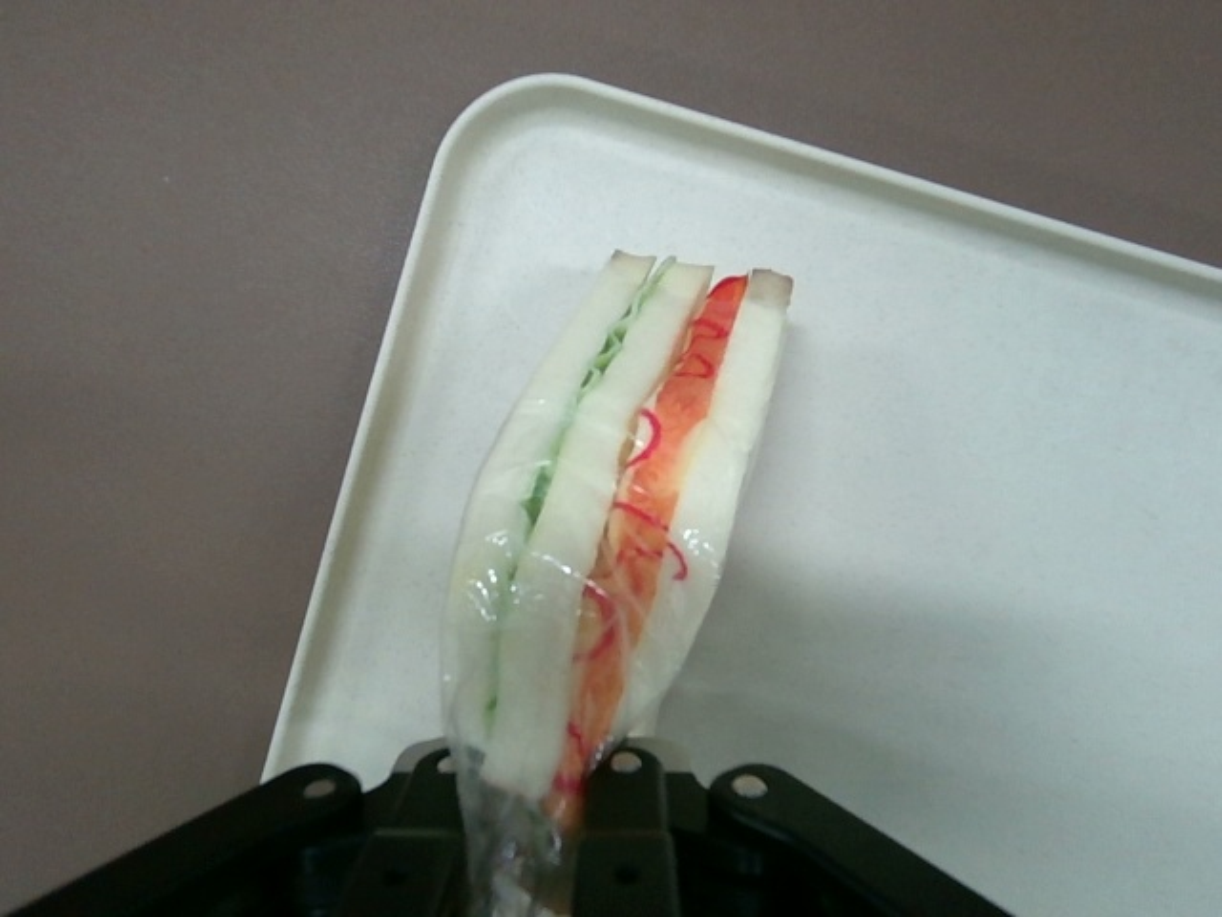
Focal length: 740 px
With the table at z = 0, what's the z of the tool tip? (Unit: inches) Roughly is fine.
2
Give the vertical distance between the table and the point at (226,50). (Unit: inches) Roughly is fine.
0
